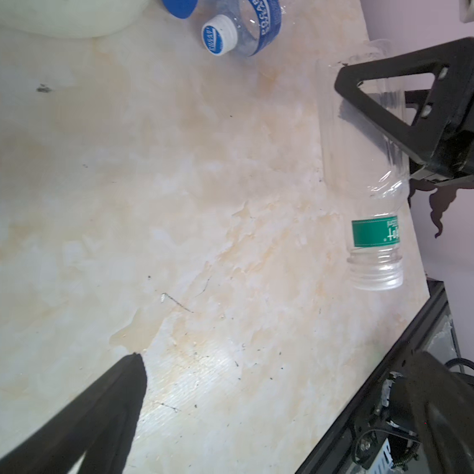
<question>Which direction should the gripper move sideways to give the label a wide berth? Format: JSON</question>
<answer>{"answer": "left"}</answer>
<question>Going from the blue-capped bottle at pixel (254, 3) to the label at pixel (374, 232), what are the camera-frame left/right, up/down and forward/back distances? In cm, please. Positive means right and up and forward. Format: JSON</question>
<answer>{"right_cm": 9.2, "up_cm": -21.0, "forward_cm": -8.4}</answer>
